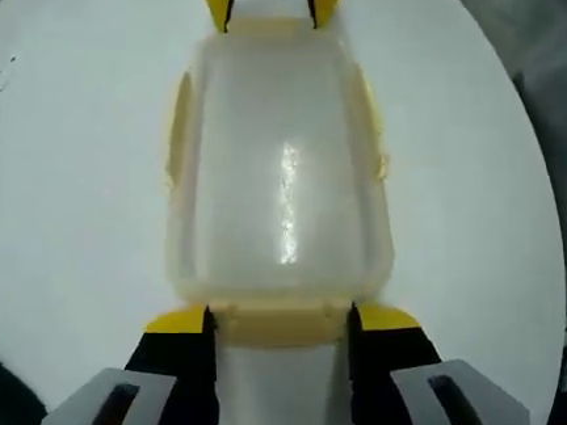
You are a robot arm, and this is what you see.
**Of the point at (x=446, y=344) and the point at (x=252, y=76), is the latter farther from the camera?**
Yes

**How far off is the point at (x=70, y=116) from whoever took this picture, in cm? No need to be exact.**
It's 16 cm away.

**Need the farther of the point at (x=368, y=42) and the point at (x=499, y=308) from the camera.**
The point at (x=368, y=42) is deeper.

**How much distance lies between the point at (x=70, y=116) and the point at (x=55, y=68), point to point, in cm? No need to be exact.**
My estimate is 9 cm.

